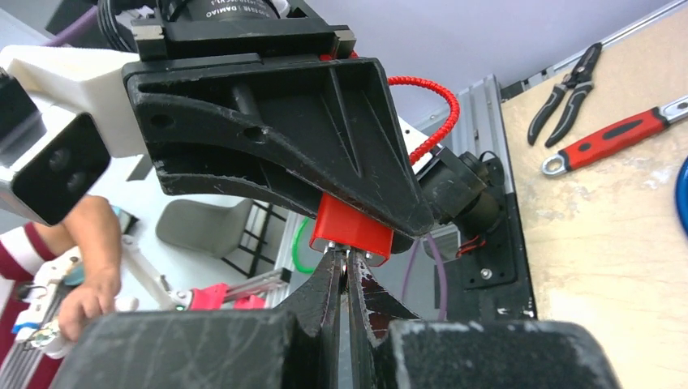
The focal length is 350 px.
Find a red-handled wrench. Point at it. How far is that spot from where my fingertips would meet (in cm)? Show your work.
Where the fingertips would meet: pixel (345, 261), depth ≈ 14.8 cm
Red-handled wrench: pixel (620, 135), depth ≈ 40.5 cm
Forward = object depth - fingertip depth = 40.5 - 14.8 = 25.7 cm
Right of the fingertips ≈ 31.5 cm
Down from the fingertips ≈ -10.0 cm
Straight-line distance = √(forward² + right² + down²) = √(25.7² + 31.5² + (-10.0)²) = 41.9 cm
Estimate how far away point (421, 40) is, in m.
0.61
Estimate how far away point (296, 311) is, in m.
0.08
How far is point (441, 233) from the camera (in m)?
0.54
